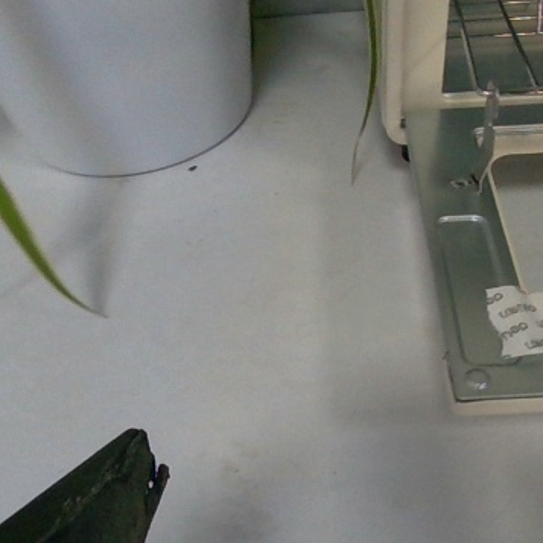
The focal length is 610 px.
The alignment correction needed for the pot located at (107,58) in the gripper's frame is 11.2 centimeters left and 4.4 centimeters up.
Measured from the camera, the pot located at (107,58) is 27.3 centimeters away.
